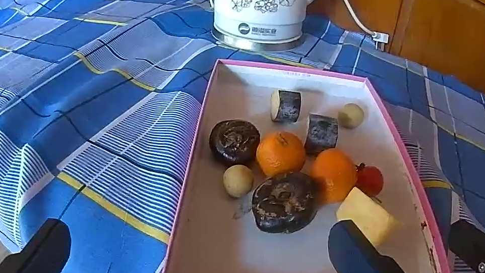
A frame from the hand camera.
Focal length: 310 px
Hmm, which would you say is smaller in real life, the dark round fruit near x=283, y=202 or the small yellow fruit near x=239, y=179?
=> the small yellow fruit
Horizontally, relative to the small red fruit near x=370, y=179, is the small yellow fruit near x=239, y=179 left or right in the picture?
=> left
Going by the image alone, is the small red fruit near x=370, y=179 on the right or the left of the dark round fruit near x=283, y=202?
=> right
